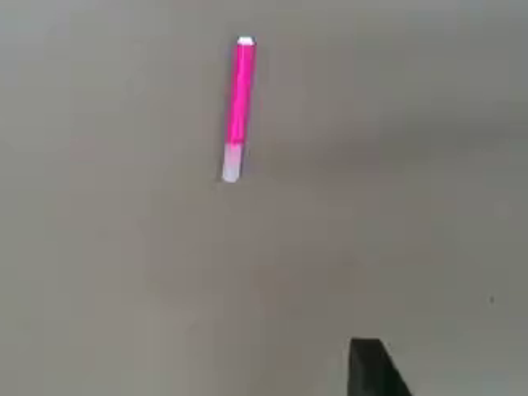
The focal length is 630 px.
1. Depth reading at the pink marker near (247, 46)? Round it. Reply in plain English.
Approximately 55 cm.
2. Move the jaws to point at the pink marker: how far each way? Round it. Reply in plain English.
Roughly 4 cm right and 9 cm up.
